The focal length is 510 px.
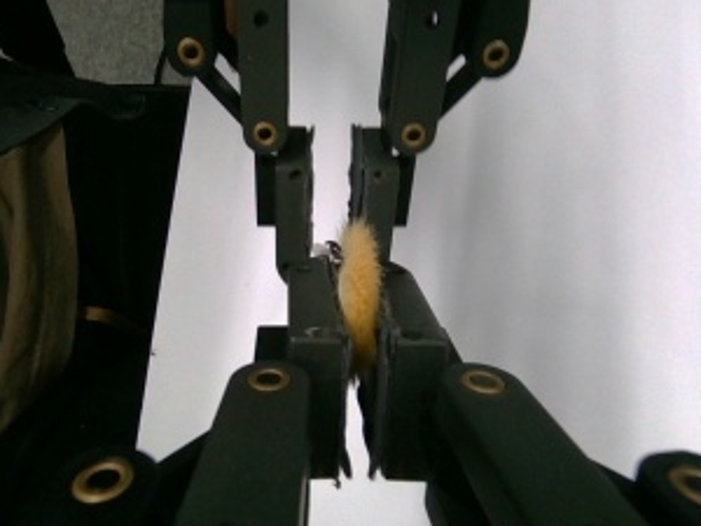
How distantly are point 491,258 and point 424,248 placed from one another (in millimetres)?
34

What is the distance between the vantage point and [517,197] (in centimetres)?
27.0

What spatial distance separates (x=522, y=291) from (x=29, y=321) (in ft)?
0.974

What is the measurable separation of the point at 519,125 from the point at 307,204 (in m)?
0.191

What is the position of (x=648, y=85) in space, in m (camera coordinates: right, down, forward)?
(0.158, -0.095, 0.288)

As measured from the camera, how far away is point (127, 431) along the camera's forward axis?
1.117 ft

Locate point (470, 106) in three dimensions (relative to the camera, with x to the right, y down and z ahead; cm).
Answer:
(6.4, -8.4, 28.1)

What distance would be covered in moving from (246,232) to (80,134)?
208 mm

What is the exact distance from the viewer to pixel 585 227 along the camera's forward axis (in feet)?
0.881

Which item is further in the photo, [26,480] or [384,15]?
[26,480]

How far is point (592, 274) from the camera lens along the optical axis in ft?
0.864

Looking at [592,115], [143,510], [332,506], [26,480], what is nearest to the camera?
[143,510]

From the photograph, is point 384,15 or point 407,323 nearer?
point 407,323

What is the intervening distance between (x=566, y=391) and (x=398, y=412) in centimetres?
19.2

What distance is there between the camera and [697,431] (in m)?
0.249

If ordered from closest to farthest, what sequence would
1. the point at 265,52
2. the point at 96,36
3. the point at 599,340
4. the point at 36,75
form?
the point at 265,52 < the point at 599,340 < the point at 36,75 < the point at 96,36

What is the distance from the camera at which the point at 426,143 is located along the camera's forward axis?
12.4 cm

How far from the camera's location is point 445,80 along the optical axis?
11.4cm

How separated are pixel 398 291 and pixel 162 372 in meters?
0.178

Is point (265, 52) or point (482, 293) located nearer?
point (265, 52)

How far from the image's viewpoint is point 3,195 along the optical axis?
1.061ft

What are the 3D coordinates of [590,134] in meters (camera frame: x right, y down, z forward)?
(0.124, -0.068, 0.280)

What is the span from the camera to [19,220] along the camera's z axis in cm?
32.1
